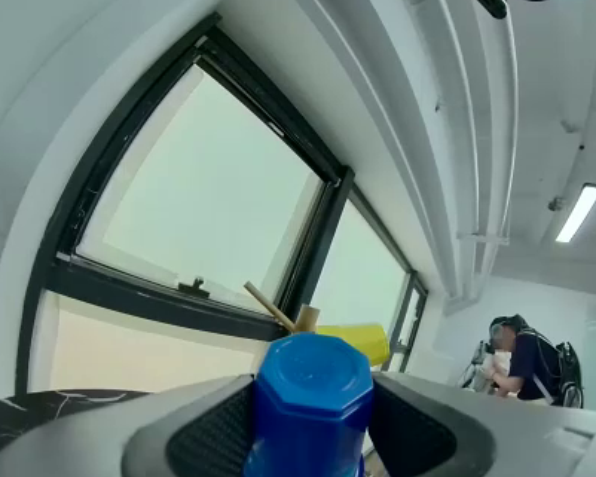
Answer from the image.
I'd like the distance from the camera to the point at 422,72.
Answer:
roughly 28.5 inches
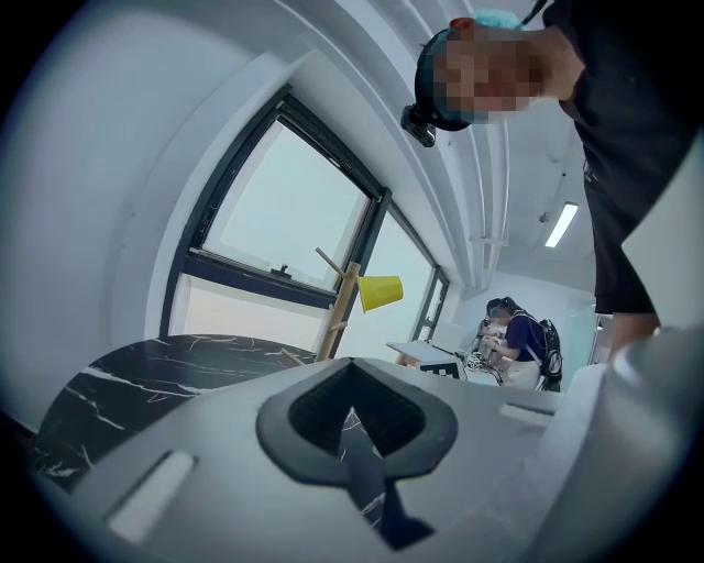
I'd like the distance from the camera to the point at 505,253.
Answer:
roughly 124.9 inches
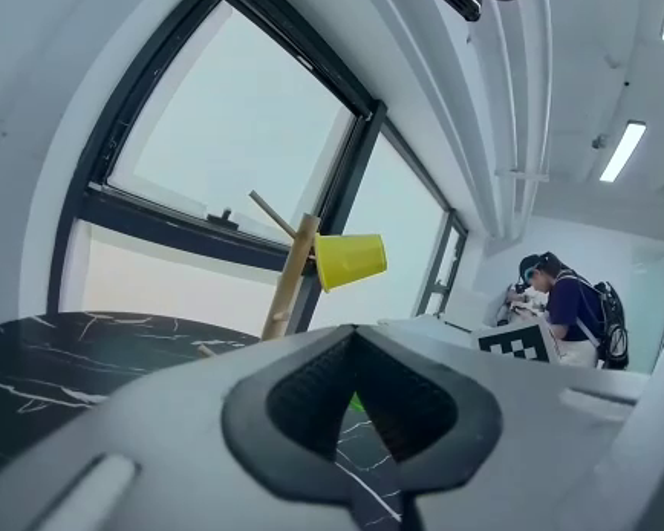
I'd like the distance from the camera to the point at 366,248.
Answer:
roughly 10.2 inches
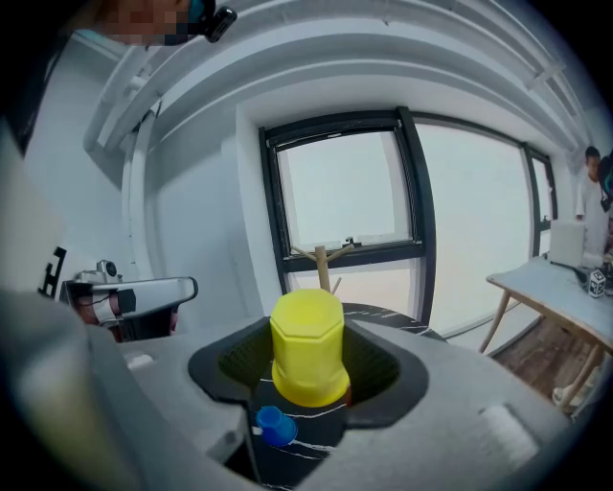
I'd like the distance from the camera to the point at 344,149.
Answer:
roughly 31.1 inches
